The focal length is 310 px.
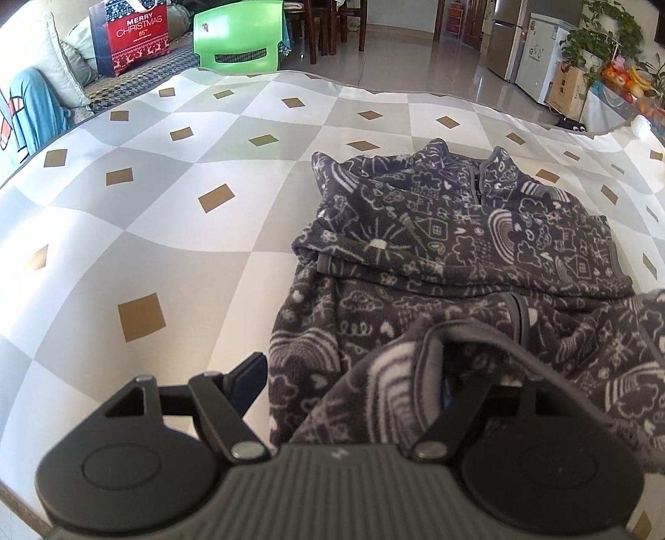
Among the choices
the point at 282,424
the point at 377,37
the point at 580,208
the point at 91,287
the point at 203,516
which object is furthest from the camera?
the point at 377,37

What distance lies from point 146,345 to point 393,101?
71.2cm

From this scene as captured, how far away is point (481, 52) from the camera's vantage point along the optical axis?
2458mm

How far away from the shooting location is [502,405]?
3.17 inches

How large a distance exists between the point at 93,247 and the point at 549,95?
2.458m

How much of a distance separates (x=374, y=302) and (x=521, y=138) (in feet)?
2.056

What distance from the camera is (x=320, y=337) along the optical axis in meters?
0.218

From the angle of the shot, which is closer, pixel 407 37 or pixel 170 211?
pixel 170 211

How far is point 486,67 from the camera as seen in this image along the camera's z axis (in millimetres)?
2226

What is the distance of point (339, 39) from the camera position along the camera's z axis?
228.1 cm

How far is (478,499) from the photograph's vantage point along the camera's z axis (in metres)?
0.042

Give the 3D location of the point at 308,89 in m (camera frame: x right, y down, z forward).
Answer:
(-0.074, -0.477, 0.638)

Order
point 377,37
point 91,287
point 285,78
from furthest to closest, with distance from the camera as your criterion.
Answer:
point 377,37, point 285,78, point 91,287

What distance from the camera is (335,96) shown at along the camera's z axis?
65.0 centimetres

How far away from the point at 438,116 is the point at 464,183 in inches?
13.63

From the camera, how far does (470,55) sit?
100.70 inches

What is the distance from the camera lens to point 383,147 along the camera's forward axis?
468 mm

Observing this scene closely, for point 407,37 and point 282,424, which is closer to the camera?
point 282,424

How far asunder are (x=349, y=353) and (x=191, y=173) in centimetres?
36.5

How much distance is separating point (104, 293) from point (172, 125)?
42.8 cm

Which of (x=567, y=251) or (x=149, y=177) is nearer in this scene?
(x=567, y=251)

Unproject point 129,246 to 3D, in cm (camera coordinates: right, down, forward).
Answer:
(-23.2, -4.5, 28.5)

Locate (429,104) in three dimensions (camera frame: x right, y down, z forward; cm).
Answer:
(21.6, -43.5, 62.8)
